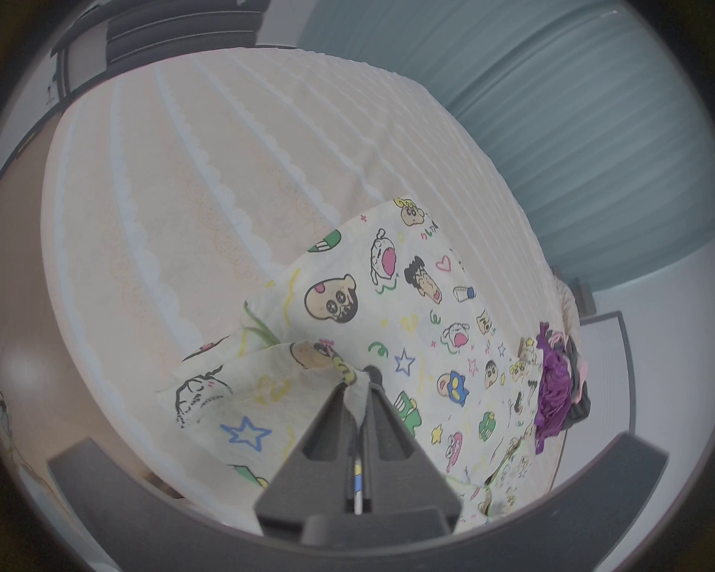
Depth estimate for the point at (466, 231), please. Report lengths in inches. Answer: About 12.8 inches.
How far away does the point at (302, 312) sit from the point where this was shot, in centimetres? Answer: About 13.9 centimetres.
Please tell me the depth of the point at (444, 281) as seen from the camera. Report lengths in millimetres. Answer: About 240 millimetres.
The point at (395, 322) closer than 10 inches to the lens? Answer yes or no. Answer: Yes.
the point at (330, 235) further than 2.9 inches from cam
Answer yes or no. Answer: Yes.
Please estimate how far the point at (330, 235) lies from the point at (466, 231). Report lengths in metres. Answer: About 0.282 metres.
